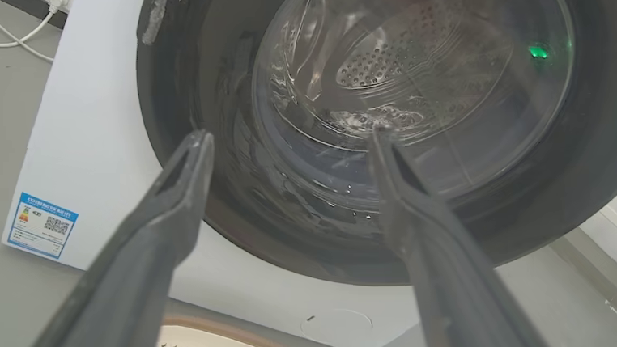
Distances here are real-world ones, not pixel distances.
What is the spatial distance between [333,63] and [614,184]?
0.32 meters

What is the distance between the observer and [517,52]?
1.283 feet

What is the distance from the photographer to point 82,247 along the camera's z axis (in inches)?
21.27

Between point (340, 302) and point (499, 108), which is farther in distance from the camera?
point (340, 302)

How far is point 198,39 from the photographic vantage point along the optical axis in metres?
0.33

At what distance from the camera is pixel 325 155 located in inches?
19.09

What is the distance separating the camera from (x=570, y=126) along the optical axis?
0.41 metres

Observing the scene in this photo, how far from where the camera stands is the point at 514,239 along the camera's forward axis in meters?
0.48

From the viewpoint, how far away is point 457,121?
466 mm

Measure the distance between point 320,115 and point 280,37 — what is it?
116mm

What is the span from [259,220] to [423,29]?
0.28 metres

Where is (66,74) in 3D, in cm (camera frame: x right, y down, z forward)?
(-23.3, -9.4, 36.6)

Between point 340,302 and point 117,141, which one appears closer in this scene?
point 117,141

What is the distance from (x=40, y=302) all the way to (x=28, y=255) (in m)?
0.07

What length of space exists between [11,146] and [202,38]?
544 mm

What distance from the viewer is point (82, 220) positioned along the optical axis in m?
0.51

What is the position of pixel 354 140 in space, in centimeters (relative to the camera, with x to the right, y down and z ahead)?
(5.6, -4.1, 49.2)

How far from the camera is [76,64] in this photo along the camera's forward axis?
1.179ft

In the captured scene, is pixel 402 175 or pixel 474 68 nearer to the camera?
pixel 402 175

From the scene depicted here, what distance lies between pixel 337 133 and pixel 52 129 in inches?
12.38

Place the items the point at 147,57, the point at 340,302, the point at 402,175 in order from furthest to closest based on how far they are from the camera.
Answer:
the point at 340,302 > the point at 147,57 > the point at 402,175

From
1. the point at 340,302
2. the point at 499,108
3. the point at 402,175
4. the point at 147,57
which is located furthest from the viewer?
the point at 340,302

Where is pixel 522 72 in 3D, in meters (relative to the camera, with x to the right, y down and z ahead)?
(0.220, -0.104, 0.401)
